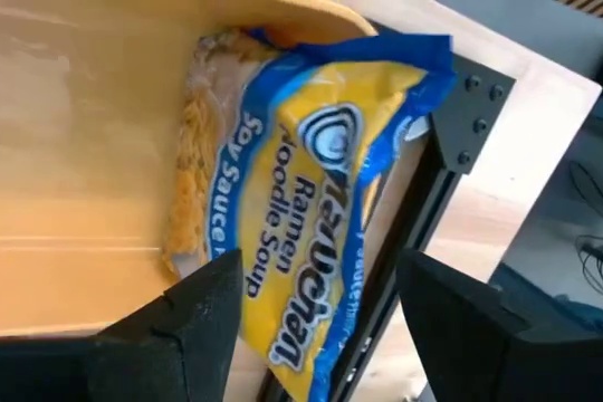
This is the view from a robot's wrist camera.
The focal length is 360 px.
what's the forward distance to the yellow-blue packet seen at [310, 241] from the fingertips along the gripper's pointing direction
0.3 in
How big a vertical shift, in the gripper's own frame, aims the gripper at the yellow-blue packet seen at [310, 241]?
up 0.1 in
